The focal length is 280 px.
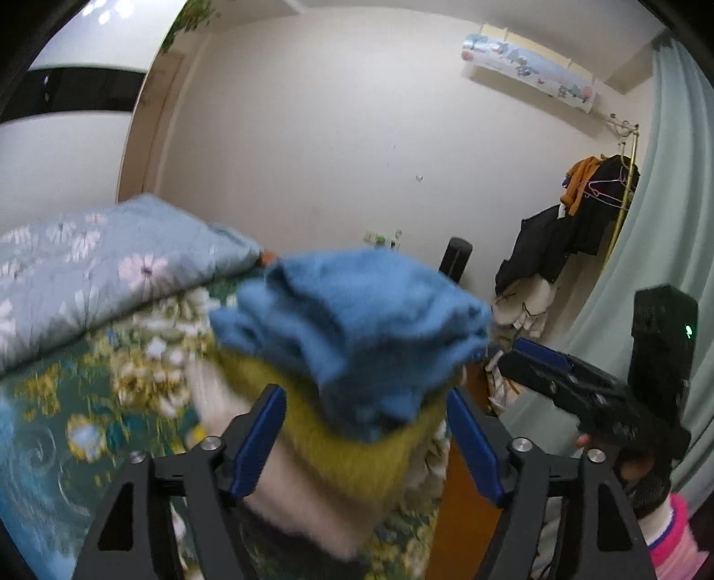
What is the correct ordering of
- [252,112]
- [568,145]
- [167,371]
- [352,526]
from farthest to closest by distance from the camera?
[252,112] > [568,145] > [167,371] > [352,526]

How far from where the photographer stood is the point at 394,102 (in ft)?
5.200

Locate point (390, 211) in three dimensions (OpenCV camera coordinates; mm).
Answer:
(226, -537, 1831)

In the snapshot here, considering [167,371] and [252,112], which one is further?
[252,112]

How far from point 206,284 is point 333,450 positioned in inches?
25.84

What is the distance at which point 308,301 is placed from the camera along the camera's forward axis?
169mm

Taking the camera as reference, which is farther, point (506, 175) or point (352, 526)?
point (506, 175)

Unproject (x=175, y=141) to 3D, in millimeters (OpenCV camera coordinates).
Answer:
(-2039, -1719, 2286)

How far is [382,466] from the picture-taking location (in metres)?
0.143

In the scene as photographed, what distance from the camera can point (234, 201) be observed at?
223.8cm

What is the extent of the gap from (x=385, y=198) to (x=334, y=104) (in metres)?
0.848

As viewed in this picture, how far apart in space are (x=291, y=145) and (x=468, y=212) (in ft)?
4.628

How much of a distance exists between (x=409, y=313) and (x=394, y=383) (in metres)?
0.047

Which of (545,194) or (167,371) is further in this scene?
(545,194)

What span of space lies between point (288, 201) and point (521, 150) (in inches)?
68.65

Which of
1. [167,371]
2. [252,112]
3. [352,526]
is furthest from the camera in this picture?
[252,112]

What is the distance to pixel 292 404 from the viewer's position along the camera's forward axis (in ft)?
0.579

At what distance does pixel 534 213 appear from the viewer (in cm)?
150.4

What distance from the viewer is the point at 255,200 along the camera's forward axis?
2168mm

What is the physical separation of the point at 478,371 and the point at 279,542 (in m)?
1.741

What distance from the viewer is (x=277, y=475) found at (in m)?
0.162

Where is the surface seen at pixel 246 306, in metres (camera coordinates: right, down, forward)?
(-0.091, 0.012, 0.215)

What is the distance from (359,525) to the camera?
16.0cm
